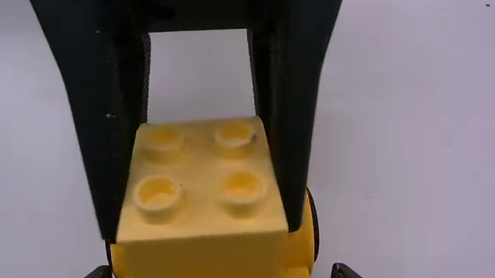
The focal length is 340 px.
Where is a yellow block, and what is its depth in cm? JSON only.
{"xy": [204, 220], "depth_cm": 7.0}
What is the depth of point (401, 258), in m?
0.116
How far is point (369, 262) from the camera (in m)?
0.116
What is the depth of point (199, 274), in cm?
7.7
